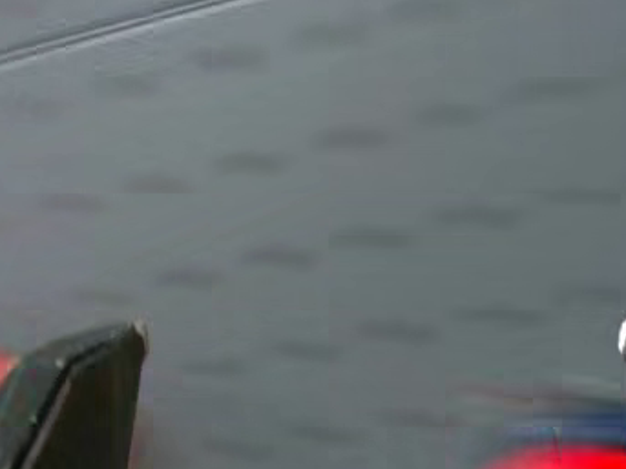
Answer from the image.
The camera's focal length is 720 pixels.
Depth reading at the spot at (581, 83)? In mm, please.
219
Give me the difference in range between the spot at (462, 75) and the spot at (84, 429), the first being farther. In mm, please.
147
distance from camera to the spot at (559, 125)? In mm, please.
223
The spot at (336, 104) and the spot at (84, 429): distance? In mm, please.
169
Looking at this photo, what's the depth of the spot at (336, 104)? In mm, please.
232
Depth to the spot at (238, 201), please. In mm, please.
243
